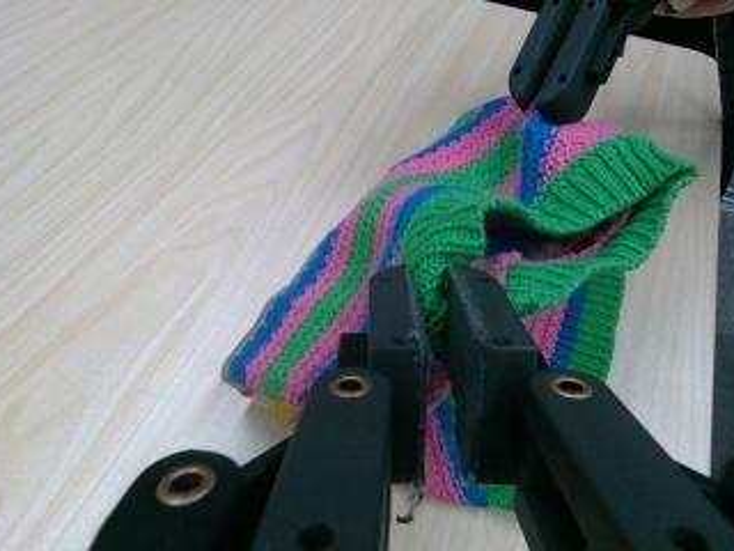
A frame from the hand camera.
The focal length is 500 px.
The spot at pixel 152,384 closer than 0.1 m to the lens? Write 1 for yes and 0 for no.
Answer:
0
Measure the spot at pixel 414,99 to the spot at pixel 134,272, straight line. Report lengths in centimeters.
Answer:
20.2 cm
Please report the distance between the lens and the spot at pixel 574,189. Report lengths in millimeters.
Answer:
151 mm
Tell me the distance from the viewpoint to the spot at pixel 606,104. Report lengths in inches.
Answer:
13.0 in
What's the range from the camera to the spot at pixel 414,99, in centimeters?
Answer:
32.8 cm
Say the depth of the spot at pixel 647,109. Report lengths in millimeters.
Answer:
329 mm
